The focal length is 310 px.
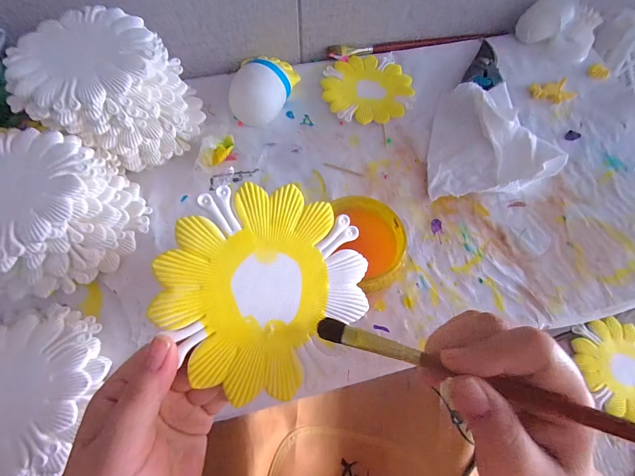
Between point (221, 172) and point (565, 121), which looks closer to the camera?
point (221, 172)

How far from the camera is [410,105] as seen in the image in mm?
423

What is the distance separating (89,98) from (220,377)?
26.7cm

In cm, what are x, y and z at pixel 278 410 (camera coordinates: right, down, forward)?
(-4.5, 19.8, 35.8)

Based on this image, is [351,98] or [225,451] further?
[351,98]

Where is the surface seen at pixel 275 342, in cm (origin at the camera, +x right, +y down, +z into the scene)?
(-2.5, 6.2, 18.4)

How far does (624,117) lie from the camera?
409 millimetres

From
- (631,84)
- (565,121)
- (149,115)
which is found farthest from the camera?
(631,84)

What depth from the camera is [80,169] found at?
27.3 centimetres

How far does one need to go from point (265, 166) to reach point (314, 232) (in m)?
0.22

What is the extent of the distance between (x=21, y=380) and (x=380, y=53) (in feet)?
1.86

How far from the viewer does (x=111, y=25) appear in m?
0.30

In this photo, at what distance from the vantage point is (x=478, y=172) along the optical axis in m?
0.38

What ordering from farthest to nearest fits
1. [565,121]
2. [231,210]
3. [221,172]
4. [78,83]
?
[565,121] > [221,172] > [78,83] > [231,210]

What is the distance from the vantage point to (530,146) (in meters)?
0.36

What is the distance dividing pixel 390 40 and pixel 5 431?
0.62 m

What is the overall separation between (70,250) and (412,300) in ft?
1.08

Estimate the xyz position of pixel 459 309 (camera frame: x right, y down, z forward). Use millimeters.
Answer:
(144, 73, 316)

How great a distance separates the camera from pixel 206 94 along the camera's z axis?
44.3cm

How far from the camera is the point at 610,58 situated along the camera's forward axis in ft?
1.66

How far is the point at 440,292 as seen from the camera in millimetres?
326

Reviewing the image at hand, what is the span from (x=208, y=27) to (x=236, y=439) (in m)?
0.49
